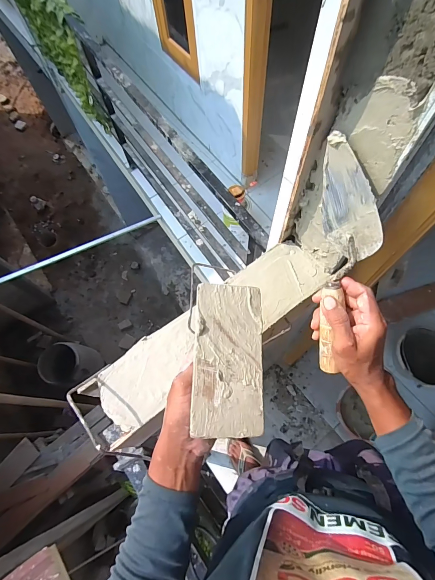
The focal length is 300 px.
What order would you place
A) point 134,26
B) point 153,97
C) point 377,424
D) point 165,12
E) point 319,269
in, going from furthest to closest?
point 153,97 > point 134,26 > point 165,12 > point 319,269 > point 377,424

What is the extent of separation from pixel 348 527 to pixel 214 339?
10.59 inches

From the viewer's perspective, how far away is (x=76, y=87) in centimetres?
186.1

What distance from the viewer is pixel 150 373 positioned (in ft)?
1.61

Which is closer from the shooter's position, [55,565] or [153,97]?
[55,565]

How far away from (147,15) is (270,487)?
8.029 feet

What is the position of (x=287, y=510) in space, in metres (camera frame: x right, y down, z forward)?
(0.085, 0.268, 0.367)

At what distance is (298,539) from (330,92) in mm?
475

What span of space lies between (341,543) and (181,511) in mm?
179

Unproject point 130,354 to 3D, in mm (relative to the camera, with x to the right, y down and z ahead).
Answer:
(-146, 108, 506)

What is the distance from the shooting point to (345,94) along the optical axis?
1.069 feet

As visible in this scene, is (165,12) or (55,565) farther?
(165,12)

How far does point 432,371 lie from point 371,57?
148.6cm

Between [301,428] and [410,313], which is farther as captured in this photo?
[410,313]

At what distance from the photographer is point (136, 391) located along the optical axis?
1.576 feet

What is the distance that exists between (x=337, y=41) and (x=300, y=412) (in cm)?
140.0

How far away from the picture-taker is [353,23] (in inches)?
10.37

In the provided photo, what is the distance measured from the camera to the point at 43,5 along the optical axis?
4.857 feet

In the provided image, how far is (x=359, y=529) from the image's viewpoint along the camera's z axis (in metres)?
0.35

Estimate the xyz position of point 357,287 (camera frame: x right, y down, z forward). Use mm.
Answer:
(183, -3, 395)

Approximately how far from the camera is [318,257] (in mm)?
549

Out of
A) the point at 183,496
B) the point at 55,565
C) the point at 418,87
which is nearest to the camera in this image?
the point at 418,87

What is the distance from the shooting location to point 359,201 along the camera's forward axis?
1.185ft
